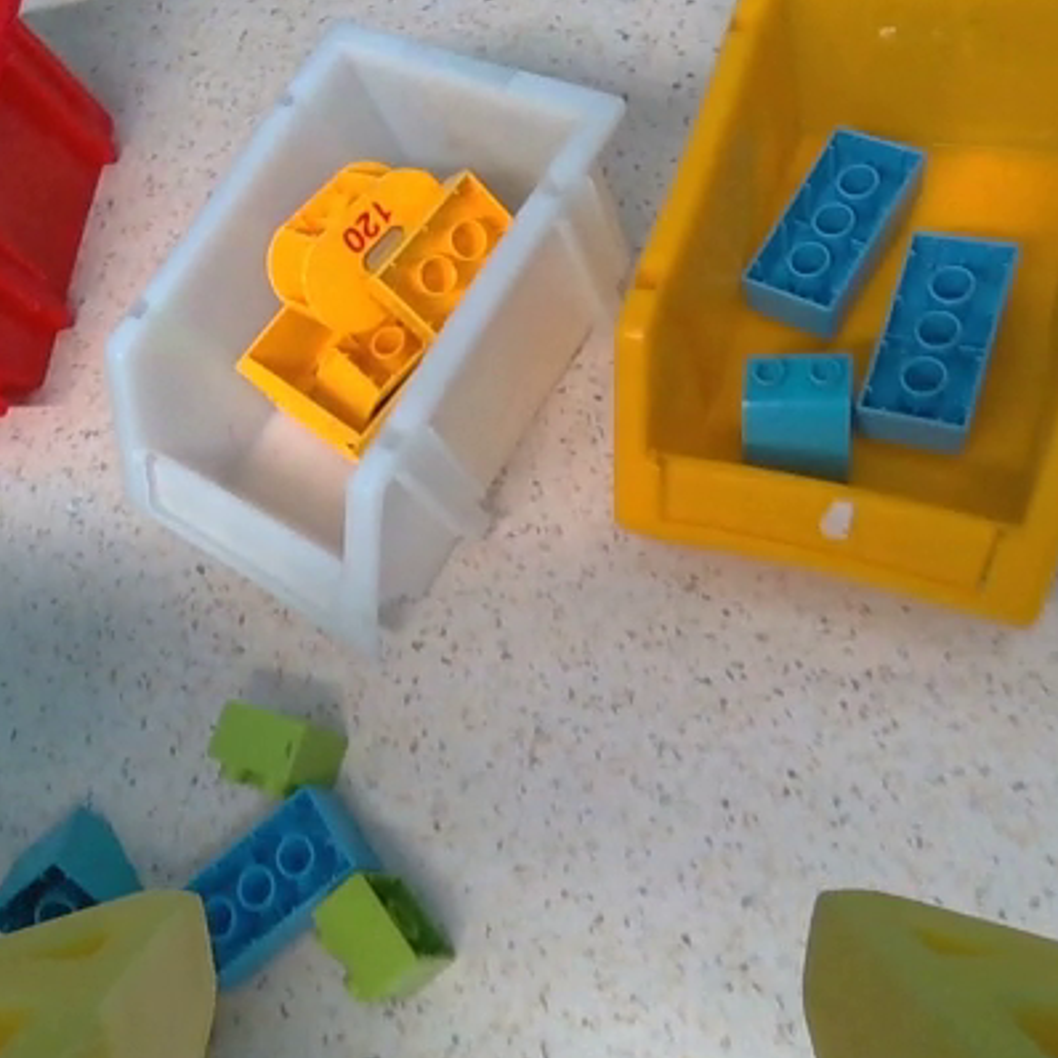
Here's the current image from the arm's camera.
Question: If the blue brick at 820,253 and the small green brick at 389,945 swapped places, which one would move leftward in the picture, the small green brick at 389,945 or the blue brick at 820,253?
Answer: The blue brick

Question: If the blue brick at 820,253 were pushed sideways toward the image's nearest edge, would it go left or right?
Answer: Right

